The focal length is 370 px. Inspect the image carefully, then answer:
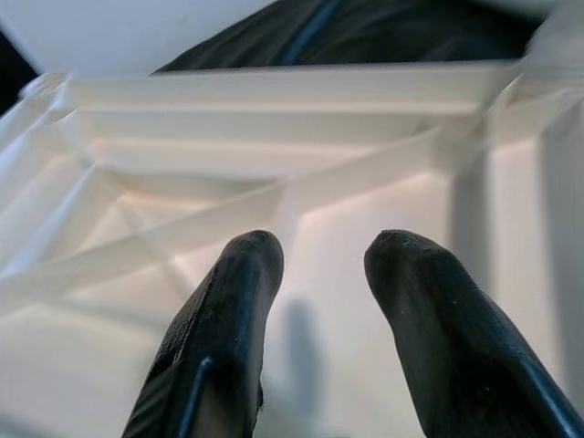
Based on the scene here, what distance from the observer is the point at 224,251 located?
0.281 ft

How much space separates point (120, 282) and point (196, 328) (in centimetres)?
16.6

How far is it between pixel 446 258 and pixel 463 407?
1.07 inches

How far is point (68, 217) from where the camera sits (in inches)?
9.71

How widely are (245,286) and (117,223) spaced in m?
0.199

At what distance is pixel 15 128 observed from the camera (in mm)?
293

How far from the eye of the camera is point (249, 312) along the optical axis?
0.067 metres

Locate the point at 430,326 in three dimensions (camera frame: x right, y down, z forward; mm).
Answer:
(25, 20, 68)

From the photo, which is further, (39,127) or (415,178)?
(39,127)

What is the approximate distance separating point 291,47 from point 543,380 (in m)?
0.389

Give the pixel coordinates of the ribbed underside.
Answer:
(273, 173)

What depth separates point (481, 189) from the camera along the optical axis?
0.180 metres

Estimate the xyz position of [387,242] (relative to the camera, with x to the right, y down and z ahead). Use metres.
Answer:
(0.022, 0.006, 0.091)

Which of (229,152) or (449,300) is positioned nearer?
(449,300)

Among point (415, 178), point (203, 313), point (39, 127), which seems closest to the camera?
point (203, 313)

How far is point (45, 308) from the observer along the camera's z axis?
0.673ft

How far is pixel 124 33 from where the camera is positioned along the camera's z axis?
1.345 feet

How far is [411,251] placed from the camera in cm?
8.1
